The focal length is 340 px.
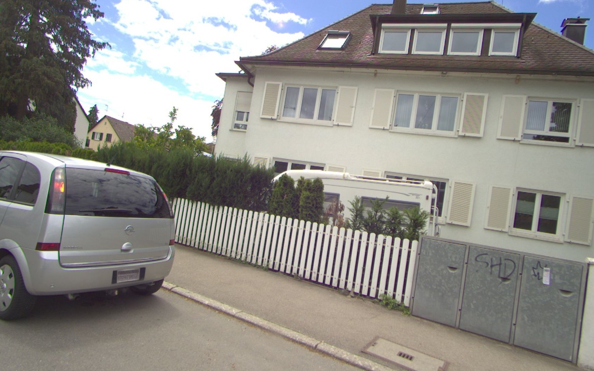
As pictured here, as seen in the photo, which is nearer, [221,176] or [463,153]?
[221,176]

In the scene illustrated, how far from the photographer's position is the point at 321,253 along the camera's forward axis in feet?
20.5

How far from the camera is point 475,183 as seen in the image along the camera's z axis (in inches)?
442

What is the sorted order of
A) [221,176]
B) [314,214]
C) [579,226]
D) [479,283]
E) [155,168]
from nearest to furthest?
[479,283], [314,214], [221,176], [155,168], [579,226]

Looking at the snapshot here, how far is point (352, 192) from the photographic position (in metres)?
9.14

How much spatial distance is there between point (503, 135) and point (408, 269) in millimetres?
8120

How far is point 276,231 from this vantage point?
674cm

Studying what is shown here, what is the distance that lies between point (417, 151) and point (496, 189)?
2759mm

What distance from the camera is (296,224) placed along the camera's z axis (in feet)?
21.4

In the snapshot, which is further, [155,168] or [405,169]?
[405,169]

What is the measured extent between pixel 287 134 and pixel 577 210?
991 cm

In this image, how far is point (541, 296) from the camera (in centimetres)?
436

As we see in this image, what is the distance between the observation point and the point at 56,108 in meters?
18.2

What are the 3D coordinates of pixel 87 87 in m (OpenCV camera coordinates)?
(-12.35, -5.55, 20.71)

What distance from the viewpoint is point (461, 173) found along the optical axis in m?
11.5

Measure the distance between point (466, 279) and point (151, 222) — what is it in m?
4.29

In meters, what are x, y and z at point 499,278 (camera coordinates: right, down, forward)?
(2.81, 1.24, 4.65)

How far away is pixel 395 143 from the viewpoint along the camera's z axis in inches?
482

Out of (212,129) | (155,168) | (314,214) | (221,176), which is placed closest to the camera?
(314,214)

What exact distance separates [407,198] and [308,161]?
17.2ft

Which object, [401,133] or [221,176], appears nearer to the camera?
[221,176]

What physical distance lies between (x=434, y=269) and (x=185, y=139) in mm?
9146

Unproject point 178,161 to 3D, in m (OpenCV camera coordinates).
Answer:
(-2.86, -0.55, 8.32)
